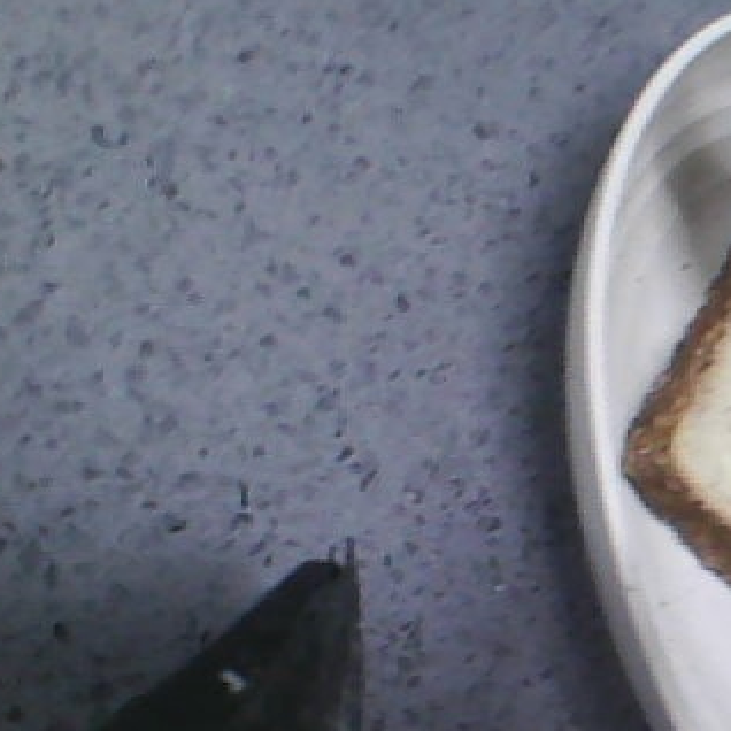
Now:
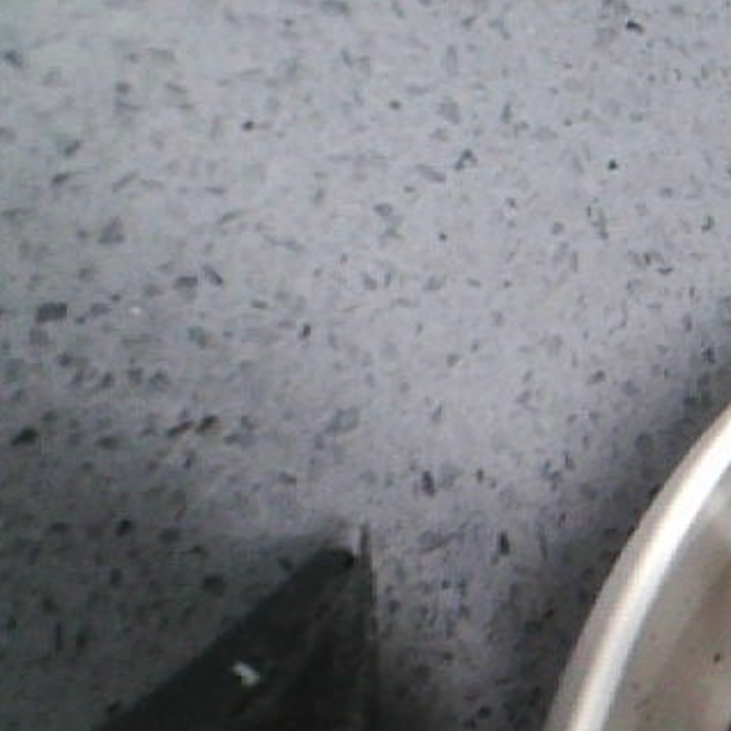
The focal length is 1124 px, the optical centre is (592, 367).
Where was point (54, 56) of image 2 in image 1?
out of view
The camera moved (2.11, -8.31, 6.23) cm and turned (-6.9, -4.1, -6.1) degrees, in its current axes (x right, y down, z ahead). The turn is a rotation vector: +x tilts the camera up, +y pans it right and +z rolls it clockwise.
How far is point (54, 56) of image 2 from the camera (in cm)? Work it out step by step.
Match in image 1: out of view, so can't triangulate
Estimated depth ~ 11.6 cm
